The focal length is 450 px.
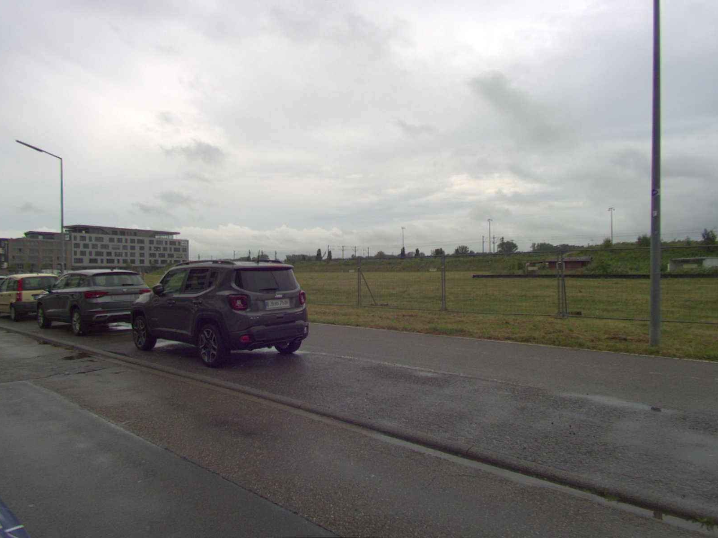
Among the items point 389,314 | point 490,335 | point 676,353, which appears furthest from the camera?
point 389,314

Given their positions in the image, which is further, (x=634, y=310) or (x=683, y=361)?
(x=634, y=310)

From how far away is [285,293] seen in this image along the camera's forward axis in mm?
7207

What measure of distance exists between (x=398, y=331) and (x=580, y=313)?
20.9 ft

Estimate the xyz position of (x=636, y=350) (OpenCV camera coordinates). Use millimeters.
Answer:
(4577, 1320, 7719)

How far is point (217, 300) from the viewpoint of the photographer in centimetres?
687

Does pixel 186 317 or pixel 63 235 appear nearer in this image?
pixel 186 317

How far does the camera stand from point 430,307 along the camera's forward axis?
16.7m

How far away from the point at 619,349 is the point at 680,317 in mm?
6249

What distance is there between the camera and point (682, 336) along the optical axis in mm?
8789

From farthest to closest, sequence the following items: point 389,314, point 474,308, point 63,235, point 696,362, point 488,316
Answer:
point 63,235, point 474,308, point 389,314, point 488,316, point 696,362

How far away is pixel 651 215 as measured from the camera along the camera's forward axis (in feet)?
26.8

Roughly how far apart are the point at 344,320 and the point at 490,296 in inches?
423

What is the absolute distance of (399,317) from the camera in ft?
42.7

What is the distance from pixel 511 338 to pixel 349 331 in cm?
361

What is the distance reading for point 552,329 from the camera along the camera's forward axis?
31.5 feet

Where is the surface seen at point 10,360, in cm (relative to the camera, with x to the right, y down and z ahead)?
(-635, 162, 779)

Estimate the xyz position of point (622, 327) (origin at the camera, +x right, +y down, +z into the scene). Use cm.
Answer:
(552, 119, 975)

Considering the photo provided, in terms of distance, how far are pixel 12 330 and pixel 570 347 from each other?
47.0ft

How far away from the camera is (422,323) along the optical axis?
11000 millimetres

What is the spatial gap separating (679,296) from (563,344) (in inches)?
498

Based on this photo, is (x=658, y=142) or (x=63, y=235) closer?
(x=658, y=142)

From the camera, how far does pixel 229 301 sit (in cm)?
657
